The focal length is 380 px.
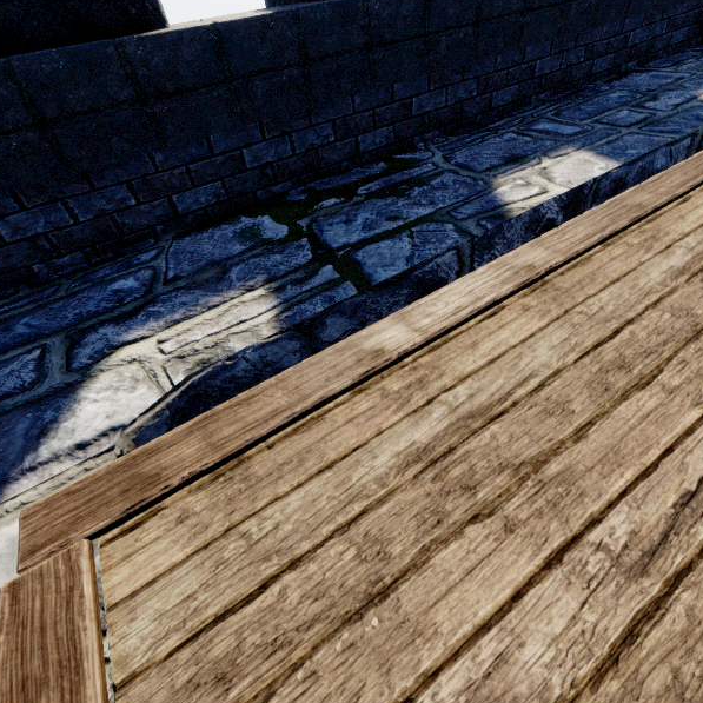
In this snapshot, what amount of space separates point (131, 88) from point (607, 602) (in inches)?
118

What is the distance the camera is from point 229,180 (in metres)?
2.63

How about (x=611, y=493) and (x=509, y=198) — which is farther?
(x=509, y=198)

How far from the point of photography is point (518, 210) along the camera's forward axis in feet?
7.27

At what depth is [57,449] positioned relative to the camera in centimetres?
141

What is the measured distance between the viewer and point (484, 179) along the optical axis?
8.47 ft

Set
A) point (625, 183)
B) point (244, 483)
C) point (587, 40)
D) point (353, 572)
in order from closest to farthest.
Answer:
point (353, 572)
point (244, 483)
point (625, 183)
point (587, 40)

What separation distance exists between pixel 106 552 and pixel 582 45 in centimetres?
534

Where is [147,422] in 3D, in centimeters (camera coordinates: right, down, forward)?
(-80, 28, 151)

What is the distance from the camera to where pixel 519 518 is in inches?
40.4

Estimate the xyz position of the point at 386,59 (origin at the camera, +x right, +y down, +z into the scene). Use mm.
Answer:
(263, -2154, 2718)

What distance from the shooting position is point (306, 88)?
2551 millimetres

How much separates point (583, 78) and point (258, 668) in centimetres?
543

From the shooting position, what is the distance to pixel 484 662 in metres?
0.83

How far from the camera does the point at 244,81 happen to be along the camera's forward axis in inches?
92.3

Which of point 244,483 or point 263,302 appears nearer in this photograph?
point 244,483

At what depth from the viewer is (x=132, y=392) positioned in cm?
156

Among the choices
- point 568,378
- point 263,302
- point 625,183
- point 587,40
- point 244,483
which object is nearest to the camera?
point 244,483

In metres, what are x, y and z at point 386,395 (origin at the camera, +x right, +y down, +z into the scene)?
(0.13, 0.16, 1.38)

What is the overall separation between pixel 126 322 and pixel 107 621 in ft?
4.42

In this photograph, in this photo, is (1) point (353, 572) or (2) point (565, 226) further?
(2) point (565, 226)

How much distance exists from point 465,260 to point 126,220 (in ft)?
7.07

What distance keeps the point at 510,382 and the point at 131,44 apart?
255 centimetres
